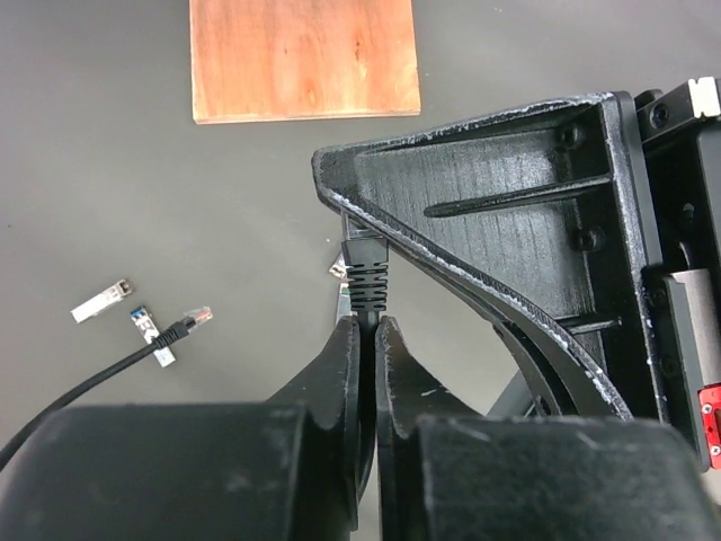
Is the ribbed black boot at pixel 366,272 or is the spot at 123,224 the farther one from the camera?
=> The spot at 123,224
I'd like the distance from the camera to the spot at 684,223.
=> About 111 mm
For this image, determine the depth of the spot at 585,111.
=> About 115 mm
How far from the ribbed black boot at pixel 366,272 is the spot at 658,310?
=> About 77 mm
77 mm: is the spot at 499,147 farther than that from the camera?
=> Yes
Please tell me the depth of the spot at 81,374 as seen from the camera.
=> About 400 mm
